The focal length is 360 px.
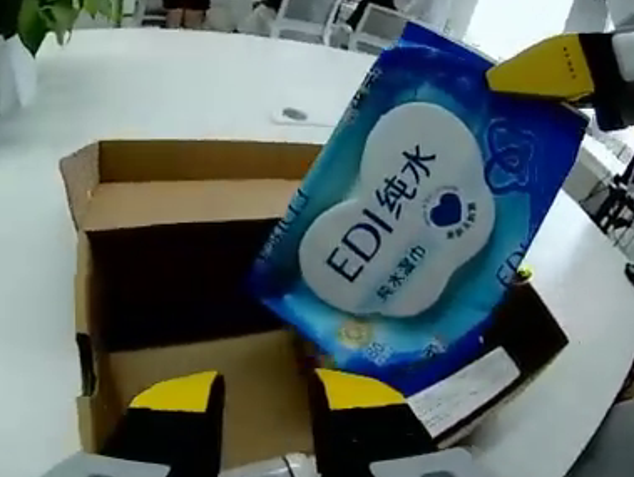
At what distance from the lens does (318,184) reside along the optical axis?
16.4cm

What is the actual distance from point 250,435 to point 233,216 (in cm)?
13.6

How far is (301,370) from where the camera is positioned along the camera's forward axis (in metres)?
0.238

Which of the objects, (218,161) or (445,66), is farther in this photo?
(218,161)

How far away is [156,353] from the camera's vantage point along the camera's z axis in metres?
0.209

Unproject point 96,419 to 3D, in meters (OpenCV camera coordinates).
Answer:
(-0.083, 0.073, 0.105)

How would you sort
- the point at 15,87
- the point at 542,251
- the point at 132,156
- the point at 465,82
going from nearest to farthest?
the point at 465,82 < the point at 132,156 < the point at 15,87 < the point at 542,251

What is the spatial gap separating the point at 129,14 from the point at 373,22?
7.129 feet

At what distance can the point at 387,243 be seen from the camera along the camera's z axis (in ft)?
0.525

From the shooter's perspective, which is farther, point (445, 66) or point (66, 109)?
point (66, 109)

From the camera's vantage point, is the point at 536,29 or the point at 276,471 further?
the point at 536,29

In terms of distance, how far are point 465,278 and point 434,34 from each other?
11.1 cm

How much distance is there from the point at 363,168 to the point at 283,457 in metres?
0.154

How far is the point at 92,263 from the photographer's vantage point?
0.517ft

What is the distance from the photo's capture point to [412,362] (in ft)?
0.528

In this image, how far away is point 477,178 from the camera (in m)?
0.141

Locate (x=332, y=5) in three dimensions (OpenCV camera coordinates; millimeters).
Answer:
(173, -1797, 2334)

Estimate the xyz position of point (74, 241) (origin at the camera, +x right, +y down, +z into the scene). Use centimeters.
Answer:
(-20.4, 0.5, 24.9)

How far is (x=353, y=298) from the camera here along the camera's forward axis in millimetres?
170

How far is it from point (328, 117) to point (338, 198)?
45.8cm

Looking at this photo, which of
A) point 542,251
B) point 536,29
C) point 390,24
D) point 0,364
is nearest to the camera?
point 0,364

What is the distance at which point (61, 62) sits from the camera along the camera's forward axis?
0.508 meters

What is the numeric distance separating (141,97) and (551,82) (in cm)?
53.3
